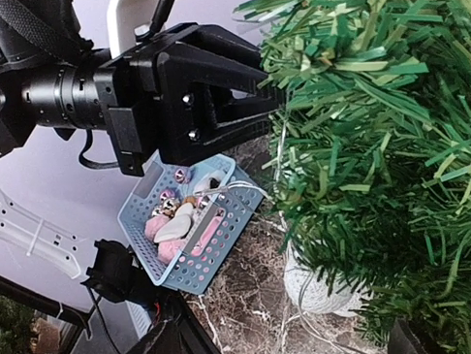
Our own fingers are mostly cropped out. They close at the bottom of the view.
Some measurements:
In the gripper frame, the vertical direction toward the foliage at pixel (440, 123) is up.
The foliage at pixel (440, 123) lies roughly 7.8 cm from the fingertips.
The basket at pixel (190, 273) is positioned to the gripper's left.
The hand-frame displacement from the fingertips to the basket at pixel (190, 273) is 13.4 cm left, 23.4 cm down and 27.6 cm forward.
